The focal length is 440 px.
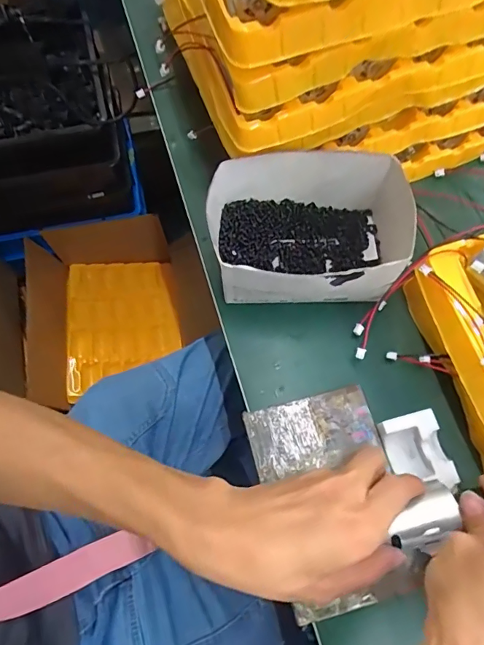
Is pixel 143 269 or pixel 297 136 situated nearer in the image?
pixel 297 136

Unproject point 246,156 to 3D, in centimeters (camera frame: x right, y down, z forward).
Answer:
(0.4, -13.1, 34.4)

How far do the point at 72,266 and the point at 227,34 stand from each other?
0.846m

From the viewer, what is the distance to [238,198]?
39.0 cm

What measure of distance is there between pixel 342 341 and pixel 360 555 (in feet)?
0.597

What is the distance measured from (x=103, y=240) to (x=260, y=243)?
0.684 meters

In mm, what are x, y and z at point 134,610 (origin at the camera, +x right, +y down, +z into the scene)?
(-103, 276, 419)

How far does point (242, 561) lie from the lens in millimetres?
235

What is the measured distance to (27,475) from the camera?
271 millimetres

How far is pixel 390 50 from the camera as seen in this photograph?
0.975ft

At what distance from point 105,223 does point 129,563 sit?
2.298 ft

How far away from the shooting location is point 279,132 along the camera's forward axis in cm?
32.7

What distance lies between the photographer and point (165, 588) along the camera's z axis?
43.9cm

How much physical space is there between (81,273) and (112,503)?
2.836ft

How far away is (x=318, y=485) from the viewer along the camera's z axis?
0.258m

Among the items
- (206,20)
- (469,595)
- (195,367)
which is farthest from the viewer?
(195,367)

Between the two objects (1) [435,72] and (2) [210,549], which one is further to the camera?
(1) [435,72]

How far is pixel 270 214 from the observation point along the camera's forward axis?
0.401m

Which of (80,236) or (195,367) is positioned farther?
(80,236)

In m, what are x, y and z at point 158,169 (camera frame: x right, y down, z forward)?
(-0.208, -0.383, 1.096)

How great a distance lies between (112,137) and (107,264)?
389 mm

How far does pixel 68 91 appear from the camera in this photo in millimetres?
748

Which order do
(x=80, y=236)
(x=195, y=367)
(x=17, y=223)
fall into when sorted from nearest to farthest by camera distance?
(x=195, y=367) < (x=17, y=223) < (x=80, y=236)
